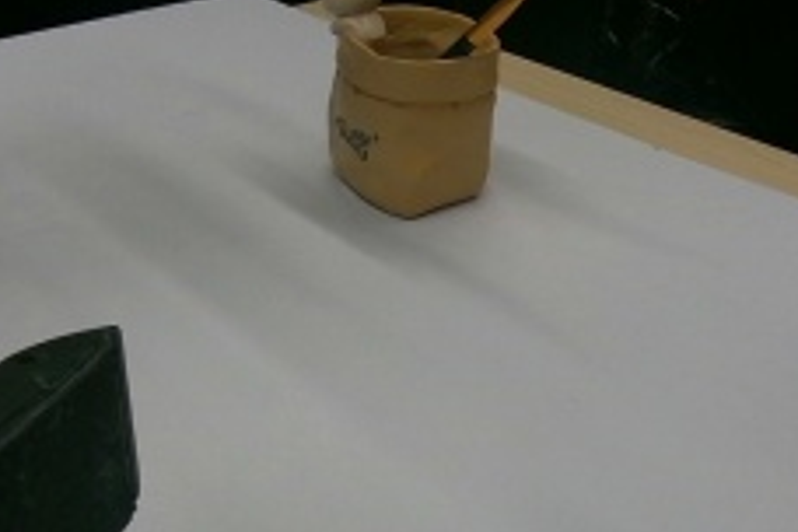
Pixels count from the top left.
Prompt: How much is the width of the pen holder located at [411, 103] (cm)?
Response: 7.5

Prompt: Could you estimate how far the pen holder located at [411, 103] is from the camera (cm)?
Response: 32.1

